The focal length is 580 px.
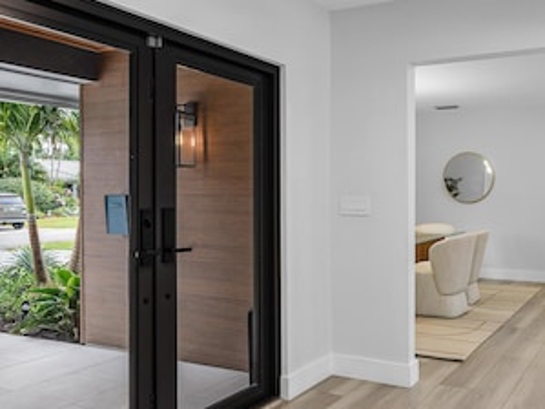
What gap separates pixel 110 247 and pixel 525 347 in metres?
3.48

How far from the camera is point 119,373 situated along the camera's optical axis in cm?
270

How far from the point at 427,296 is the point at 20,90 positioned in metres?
4.43

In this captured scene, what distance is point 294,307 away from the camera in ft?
12.1

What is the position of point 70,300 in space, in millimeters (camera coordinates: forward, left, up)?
(2559, 831, -400)

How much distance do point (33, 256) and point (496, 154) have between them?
7.40m

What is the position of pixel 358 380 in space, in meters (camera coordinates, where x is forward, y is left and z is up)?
(3.88, -0.59, -1.19)

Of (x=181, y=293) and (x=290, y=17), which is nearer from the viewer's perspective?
(x=181, y=293)

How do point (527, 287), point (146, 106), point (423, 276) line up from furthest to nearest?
point (527, 287) > point (423, 276) > point (146, 106)

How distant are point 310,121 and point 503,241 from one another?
559 centimetres

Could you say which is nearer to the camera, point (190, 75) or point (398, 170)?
point (190, 75)

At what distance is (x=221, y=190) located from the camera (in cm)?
324

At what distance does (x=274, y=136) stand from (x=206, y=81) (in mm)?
631

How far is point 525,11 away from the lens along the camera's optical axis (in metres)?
3.26

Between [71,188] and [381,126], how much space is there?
6.72 ft

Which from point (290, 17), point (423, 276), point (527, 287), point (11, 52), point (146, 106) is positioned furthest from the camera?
point (527, 287)

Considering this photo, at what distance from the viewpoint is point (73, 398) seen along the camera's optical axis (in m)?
2.57

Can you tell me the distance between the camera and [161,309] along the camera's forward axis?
2.83 metres

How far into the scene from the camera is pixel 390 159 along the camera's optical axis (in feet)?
12.3

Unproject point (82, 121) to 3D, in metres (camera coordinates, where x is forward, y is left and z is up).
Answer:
(2.58, 0.79, 0.35)

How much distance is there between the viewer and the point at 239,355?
11.1 feet

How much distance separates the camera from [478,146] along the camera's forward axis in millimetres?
8500

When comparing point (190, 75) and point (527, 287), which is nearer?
point (190, 75)
